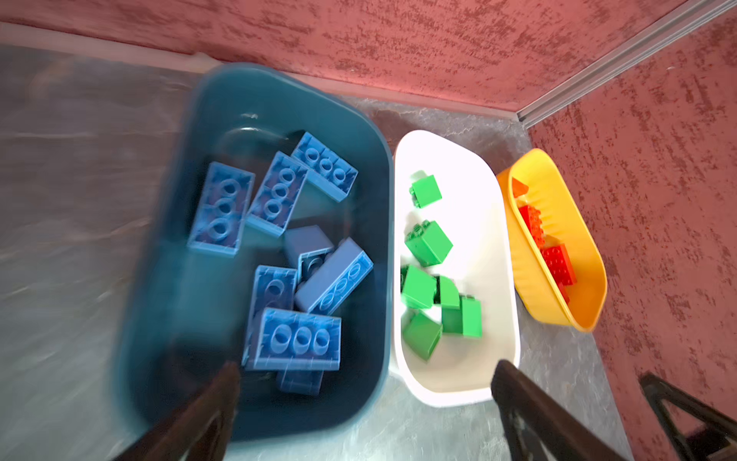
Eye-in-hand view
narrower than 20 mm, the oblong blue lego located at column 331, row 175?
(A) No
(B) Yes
A
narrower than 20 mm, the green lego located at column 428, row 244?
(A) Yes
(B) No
B
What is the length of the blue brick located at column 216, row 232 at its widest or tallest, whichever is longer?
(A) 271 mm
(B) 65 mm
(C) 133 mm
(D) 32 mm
B
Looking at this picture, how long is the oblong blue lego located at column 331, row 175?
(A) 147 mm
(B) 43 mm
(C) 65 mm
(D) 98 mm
C
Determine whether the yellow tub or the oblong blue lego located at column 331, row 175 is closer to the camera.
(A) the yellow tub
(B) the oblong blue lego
B
